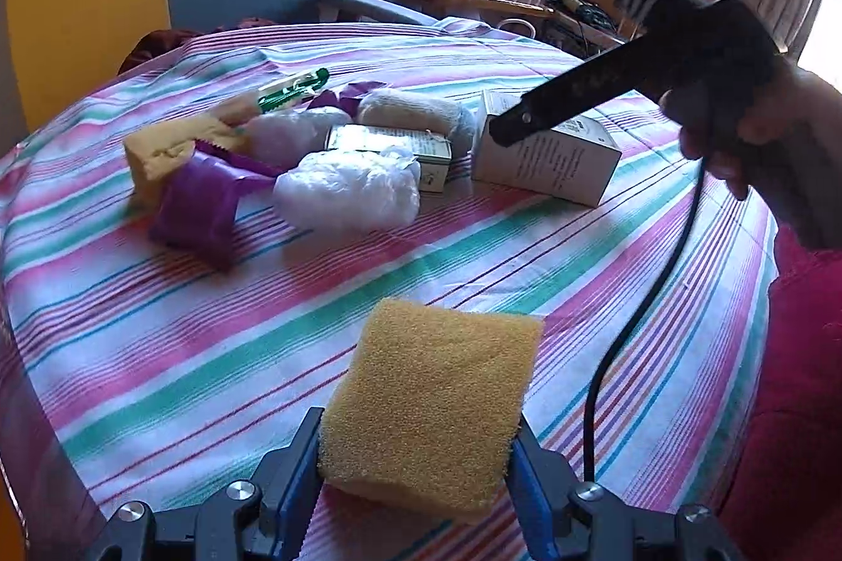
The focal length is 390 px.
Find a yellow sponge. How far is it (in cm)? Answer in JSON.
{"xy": [420, 423], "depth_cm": 10.4}
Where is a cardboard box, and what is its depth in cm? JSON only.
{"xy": [570, 160], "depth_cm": 22.5}
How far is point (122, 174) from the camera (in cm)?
20.2
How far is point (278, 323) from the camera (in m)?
0.161
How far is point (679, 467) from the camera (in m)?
0.145
